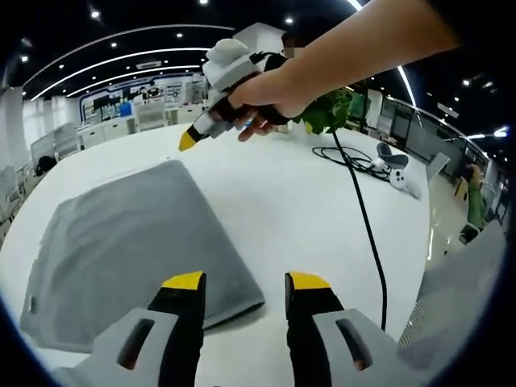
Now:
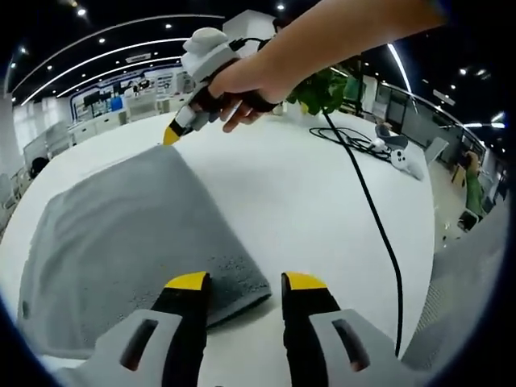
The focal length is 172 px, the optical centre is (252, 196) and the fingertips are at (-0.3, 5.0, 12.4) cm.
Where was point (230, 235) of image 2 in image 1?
[231, 251]
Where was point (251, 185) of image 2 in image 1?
[254, 205]
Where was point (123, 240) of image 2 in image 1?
[134, 251]
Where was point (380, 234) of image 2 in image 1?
[373, 252]
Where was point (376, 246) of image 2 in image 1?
[367, 264]
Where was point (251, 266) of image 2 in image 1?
[248, 278]
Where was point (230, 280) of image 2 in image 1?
[227, 288]
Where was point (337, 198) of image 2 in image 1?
[334, 218]
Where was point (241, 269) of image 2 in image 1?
[239, 280]
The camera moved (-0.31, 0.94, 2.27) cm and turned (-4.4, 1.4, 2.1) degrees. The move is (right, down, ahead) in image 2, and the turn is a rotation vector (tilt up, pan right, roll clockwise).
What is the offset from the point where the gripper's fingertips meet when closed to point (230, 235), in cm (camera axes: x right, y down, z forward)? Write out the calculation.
In image 1: (231, 251)
Lens distortion: small
Without the rotation = (231, 251) rotated by (4.4, -1.4, -2.1) degrees = (229, 238)
Parallax in y = 238 - 235 = 3 px, too small to triangulate
Depth by eye: about 17.7 cm
Right of the camera = (x - centre x) * depth / focal length = (230 - 252) * 17.7 / 172 = -2.3 cm
Down from the camera = (y - centre y) * depth / focal length = (235 - 196) * 17.7 / 172 = 4.0 cm
Offset = (right, down, depth) - fingertips = (-2.3, 4.0, 17.7) - (-0.3, 5.0, 12.4) = (-2.0, -1.0, 5.3) cm
Between the fingers? no
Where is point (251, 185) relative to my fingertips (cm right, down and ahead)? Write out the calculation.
In image 1: (254, 205)
Lens distortion: small
Without the rotation = (254, 205) rotated by (4.4, -1.4, -2.1) degrees = (250, 192)
Parallax in y = 192 - 185 = 7 px, too small to triangulate
Depth by eye: about 25.3 cm
Right of the camera = (x - centre x) * depth / focal length = (251 - 252) * 25.3 / 172 = -0.1 cm
Down from the camera = (y - centre y) * depth / focal length = (185 - 196) * 25.3 / 172 = -1.6 cm
Offset = (right, down, depth) - fingertips = (-0.1, -1.6, 25.3) - (-0.3, 5.0, 12.4) = (0.2, -6.6, 12.9) cm
Between the fingers? no
